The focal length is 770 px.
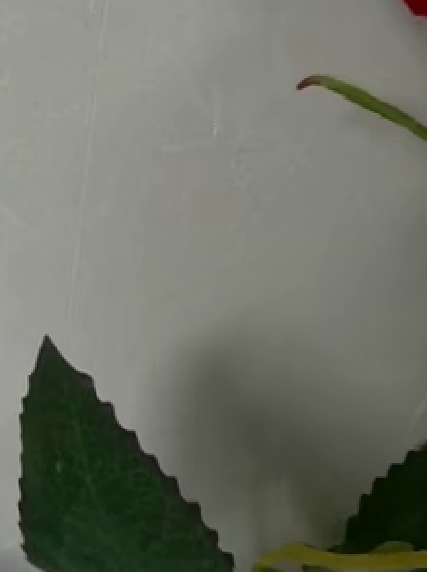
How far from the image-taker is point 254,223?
0.100 metres

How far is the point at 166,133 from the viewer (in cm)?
9.7

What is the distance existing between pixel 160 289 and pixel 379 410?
0.035 m

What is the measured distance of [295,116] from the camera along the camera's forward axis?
3.75 inches

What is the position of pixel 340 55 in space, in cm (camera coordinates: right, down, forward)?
(1.6, -2.8, 9.3)

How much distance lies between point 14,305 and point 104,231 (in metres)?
0.017

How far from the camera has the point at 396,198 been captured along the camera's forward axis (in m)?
0.098

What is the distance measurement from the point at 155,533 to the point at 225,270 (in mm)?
34

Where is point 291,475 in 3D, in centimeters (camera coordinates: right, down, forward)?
(1.1, 2.7, 11.1)

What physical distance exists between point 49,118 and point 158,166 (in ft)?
0.050

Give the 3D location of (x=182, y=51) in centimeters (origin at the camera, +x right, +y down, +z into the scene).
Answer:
(-0.4, -2.9, 9.4)

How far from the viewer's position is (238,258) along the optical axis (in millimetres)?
102

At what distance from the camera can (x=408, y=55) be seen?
92mm

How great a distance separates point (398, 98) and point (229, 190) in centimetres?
2.4

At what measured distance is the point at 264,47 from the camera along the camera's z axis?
0.093 m

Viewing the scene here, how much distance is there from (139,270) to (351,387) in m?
0.033

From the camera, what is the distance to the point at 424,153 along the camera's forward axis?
0.096 metres

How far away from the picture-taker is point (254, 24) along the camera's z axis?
9.2cm

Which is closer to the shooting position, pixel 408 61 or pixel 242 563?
pixel 408 61
